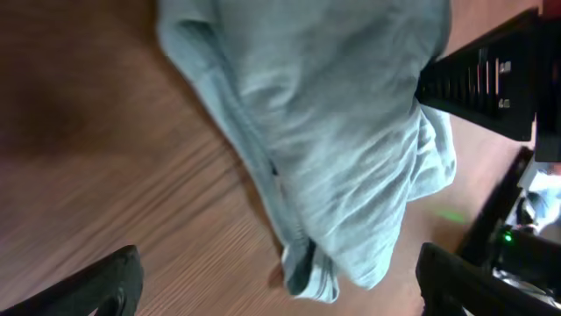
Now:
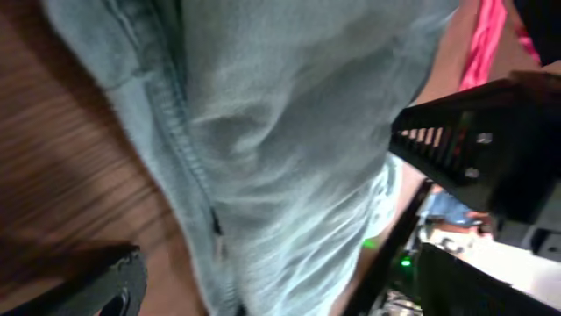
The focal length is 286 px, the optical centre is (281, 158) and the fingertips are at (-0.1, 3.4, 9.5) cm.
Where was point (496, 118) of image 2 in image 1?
[508, 47]
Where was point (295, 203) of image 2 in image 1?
[321, 140]
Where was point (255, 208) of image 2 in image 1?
[293, 148]
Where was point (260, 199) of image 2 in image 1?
[293, 139]
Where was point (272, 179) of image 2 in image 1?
[299, 124]
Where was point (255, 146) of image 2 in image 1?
[284, 104]
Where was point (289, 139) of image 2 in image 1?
[309, 97]
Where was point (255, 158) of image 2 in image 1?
[285, 112]
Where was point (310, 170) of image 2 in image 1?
[329, 115]
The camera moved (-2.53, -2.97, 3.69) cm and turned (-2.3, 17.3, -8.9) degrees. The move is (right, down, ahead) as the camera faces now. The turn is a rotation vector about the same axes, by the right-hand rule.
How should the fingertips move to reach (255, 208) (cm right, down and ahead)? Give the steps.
Match in image 1: (293, 148)
Lens distortion: small
With the camera's turn undone = (293, 148) rotated by (2.3, -17.3, 8.9) degrees = (208, 131)
Disparity in y = 131 - 208 = -77 px
Pixels from centre = 131 - 158 = -27 px
Depth = (focal length * move down - pixels from centre * move ahead) / disparity = (286 * (-2.97) - (-27) * 3.69) / (-77) = (-849.42 - (-99.63)) / (-77) = -749.79 / (-77) = 9.7 cm
Right of the camera = (x - centre x) * depth / focal length = (255 - 281) * 9.7 / 286 = -0.9 cm
Down from the camera = (y - centre y) * depth / focal length = (208 - 158) * 9.7 / 286 = 1.7 cm
From the fingertips = (right, down, depth) - fingertips = (-0.9, 1.7, 9.7) - (-0.1, 3.4, 9.5) = (-0.8, -1.7, 0.2) cm
Would closing now pinch that exact spot? maybe
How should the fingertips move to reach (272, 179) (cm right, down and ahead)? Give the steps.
Match in image 1: (299, 124)
Lens distortion: small
With the camera's turn undone = (299, 124) rotated by (2.3, -17.3, 8.9) degrees = (218, 108)
Disparity in y = 108 - 179 = -71 px
Pixels from centre = 108 - 158 = -50 px
Depth = (focal length * move down - pixels from centre * move ahead) / disparity = (286 * (-2.97) - (-50) * 3.69) / (-71) = (-849.42 - (-184.5)) / (-71) = -664.92 / (-71) = 9.4 cm
Right of the camera = (x - centre x) * depth / focal length = (272 - 281) * 9.4 / 286 = -0.3 cm
Down from the camera = (y - centre y) * depth / focal length = (179 - 158) * 9.4 / 286 = 0.7 cm
From the fingertips = (right, down, depth) - fingertips = (-0.3, 0.7, 9.4) - (-0.1, 3.4, 9.5) = (-0.2, -2.7, -0.1) cm
Would closing now pinch that exact spot? no
